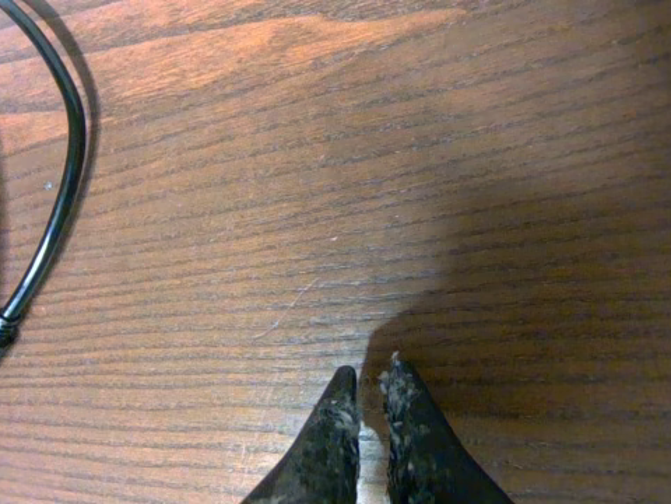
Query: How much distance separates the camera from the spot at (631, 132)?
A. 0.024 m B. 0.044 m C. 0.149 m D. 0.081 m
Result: D
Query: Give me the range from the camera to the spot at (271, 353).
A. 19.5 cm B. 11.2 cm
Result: B
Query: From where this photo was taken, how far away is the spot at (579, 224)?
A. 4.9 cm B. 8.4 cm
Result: B
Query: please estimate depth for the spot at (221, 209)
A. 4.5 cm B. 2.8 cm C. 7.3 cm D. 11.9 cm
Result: D
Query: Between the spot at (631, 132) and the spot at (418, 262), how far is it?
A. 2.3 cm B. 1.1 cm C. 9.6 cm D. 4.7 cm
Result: D
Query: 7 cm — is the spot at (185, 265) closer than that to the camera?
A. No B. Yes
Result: A
